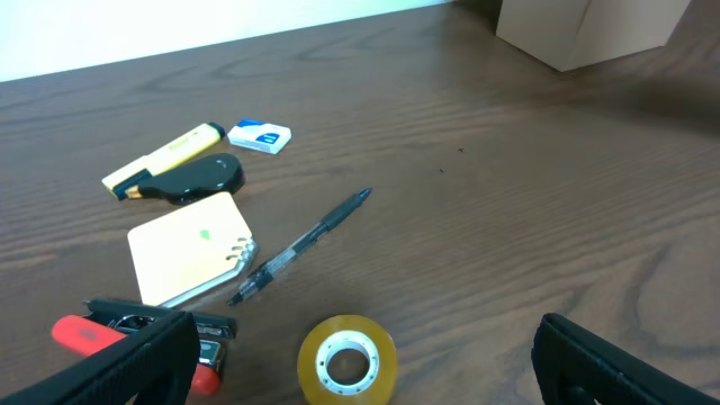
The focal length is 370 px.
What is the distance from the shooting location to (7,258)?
0.277 m

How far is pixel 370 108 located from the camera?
41.2 centimetres

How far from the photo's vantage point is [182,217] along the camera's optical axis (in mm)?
285

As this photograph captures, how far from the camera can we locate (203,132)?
0.361 m

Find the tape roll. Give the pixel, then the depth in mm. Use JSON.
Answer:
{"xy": [347, 360], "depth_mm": 218}

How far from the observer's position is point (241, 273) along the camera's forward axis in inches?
10.30

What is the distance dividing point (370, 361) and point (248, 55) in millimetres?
461

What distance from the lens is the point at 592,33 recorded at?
43.0 centimetres

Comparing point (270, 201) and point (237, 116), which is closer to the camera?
point (270, 201)

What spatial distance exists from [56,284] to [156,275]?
0.261 ft

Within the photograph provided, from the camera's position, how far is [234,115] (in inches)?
16.07

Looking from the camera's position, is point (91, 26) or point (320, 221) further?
point (91, 26)

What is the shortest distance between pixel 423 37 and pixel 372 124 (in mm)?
240

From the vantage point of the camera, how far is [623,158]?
344 mm

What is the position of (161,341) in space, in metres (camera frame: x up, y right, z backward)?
(-0.030, -0.044, -0.079)

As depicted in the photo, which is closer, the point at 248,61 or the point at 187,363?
the point at 187,363

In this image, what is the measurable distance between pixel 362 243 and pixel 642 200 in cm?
24.0

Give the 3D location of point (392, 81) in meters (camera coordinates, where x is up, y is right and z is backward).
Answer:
(0.151, 0.036, -0.455)
